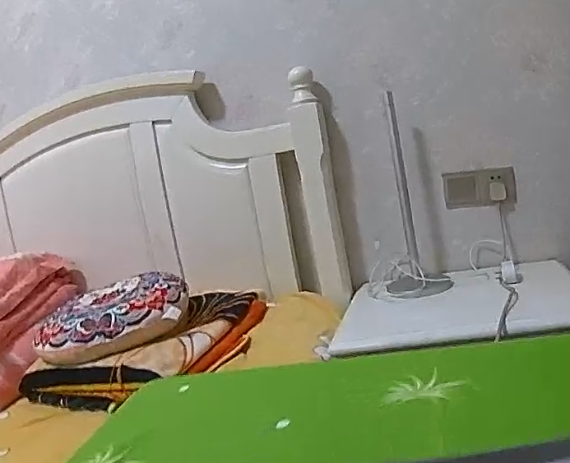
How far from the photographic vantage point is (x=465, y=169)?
45.25 inches

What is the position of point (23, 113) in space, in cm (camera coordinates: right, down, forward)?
(-85.7, -41.4, 146.9)

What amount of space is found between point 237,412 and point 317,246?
862 millimetres

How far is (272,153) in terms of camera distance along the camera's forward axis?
48.31 inches

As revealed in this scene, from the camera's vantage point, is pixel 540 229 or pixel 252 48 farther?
pixel 252 48

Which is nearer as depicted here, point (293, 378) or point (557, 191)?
point (293, 378)

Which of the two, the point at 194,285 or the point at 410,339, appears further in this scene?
the point at 194,285

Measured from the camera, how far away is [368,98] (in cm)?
118.2

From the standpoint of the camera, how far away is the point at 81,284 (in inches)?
56.49

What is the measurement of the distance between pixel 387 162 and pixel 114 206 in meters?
0.75

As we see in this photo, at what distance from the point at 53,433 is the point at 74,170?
0.80m

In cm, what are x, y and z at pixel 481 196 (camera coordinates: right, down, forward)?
(46.1, -9.4, 114.9)

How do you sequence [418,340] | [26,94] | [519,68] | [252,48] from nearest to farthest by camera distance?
[418,340]
[519,68]
[252,48]
[26,94]

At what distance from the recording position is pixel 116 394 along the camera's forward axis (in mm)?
842

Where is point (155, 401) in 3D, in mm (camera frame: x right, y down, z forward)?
(-128, 154, 454)

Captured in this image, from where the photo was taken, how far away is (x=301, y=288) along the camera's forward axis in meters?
1.29

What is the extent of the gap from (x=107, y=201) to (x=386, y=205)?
2.513 ft

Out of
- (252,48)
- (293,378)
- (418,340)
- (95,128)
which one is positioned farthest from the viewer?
(95,128)

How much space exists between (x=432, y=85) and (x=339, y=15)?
0.29 metres

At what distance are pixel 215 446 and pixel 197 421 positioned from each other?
0.05 meters

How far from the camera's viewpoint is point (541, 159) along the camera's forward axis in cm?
109.4

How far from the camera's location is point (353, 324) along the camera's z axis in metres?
0.99

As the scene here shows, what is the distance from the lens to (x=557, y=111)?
106.3 cm
